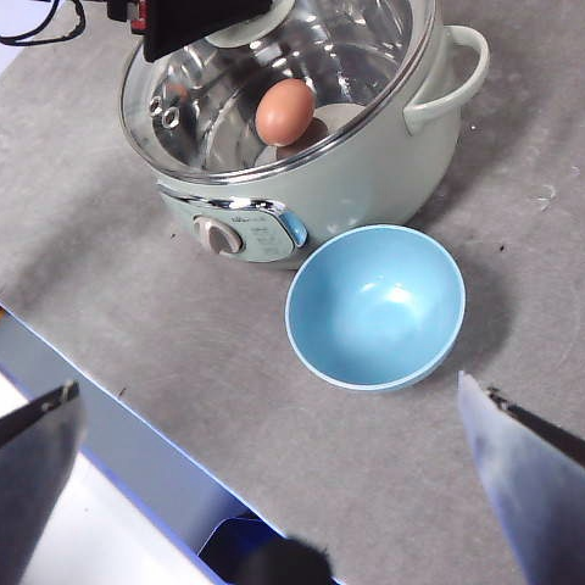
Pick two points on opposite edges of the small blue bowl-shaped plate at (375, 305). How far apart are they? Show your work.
Real size ≈ 12.2 cm
Opposite edges: (285, 307), (464, 307)
Apparent size = 464 - 285 = 179 px
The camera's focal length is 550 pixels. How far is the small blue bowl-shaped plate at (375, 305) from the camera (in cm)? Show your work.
Distance = focal length · real size / apparent size = 550 · 12.2 / 179 = 37.5 cm
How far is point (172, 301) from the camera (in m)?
0.500
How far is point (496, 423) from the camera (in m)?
0.116
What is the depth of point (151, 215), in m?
0.561
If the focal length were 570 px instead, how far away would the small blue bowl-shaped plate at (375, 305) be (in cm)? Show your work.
Distance = focal length · real size / apparent size = 570 · 12.2 / 179 = 38.8 cm
